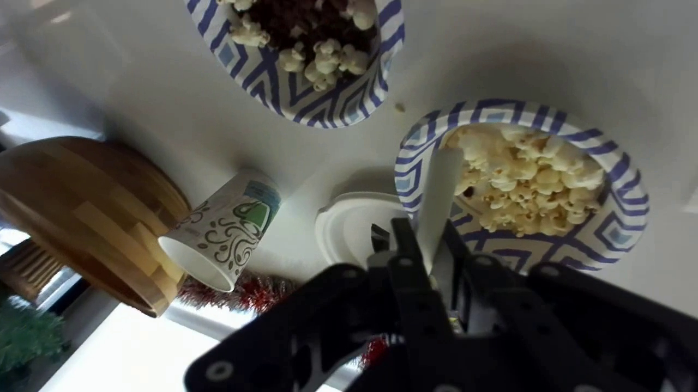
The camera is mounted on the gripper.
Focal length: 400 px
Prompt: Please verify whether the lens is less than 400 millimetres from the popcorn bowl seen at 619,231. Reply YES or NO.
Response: YES

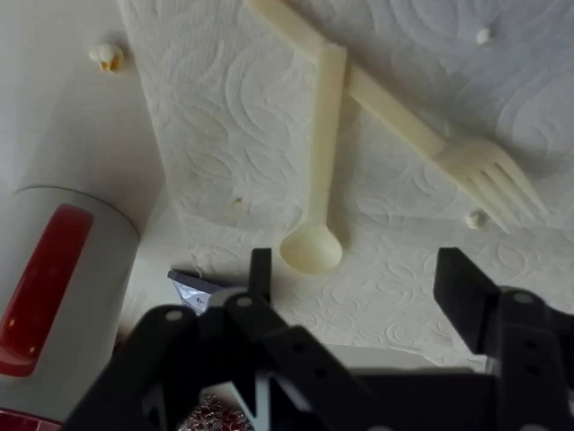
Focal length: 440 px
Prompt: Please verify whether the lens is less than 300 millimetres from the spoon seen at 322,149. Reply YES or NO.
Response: YES

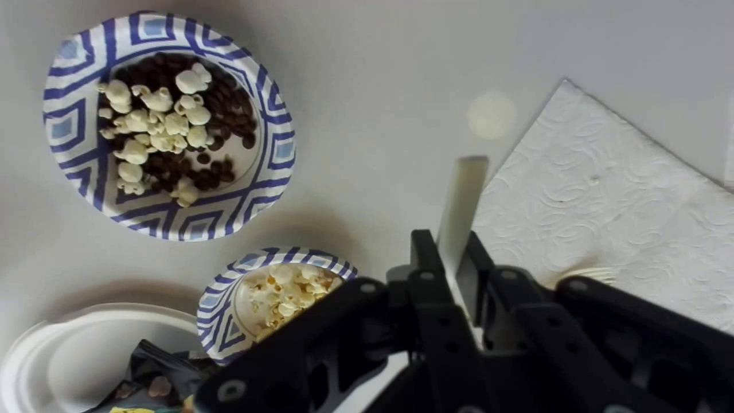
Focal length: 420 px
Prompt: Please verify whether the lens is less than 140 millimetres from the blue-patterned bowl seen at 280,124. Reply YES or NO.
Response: NO

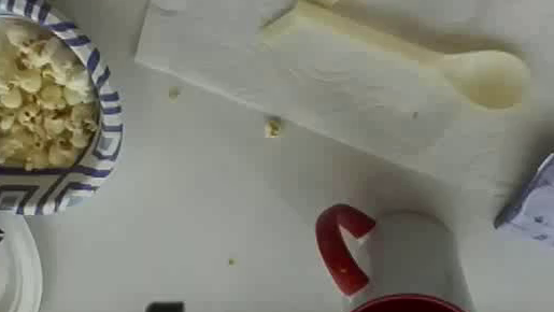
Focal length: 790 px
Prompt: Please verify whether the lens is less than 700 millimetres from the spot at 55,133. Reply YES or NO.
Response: YES

